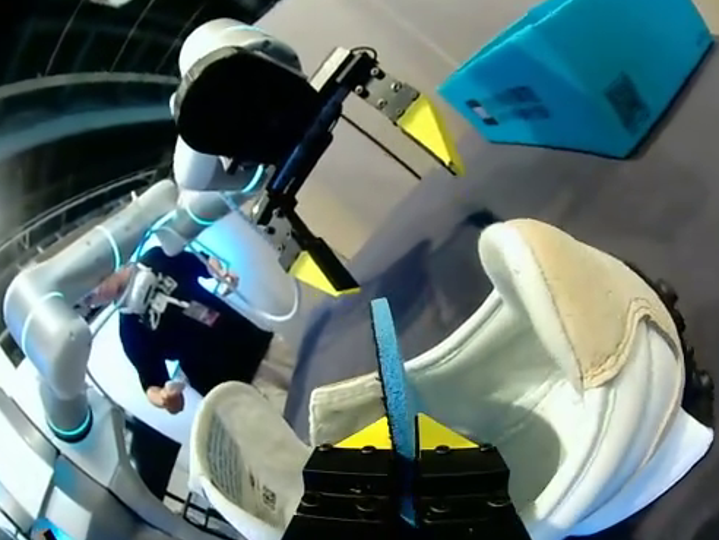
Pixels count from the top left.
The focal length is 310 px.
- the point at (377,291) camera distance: 0.51 m
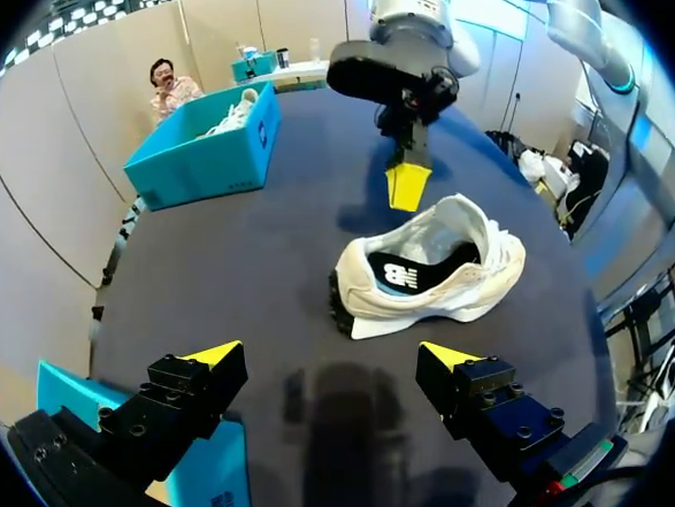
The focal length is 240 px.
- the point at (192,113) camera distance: 0.58 m
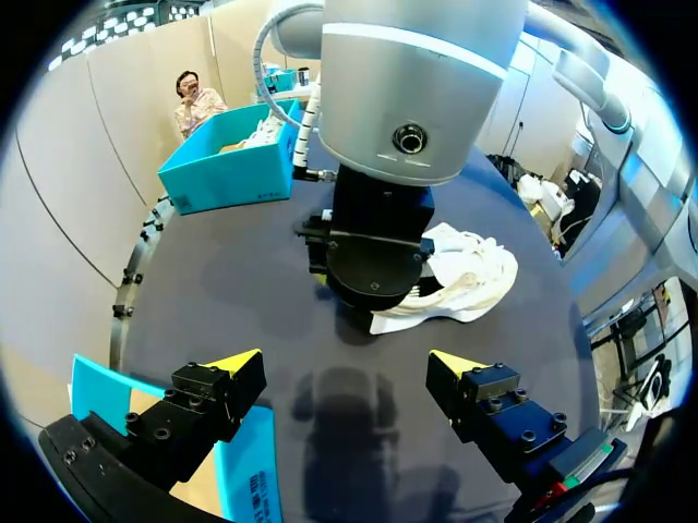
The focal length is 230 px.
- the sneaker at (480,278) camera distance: 0.25 m
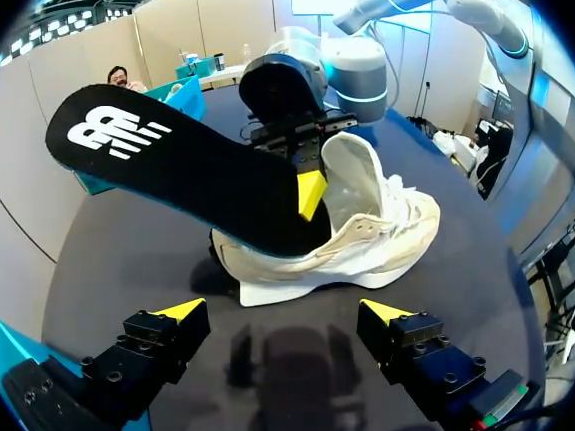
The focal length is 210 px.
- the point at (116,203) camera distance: 0.35 m
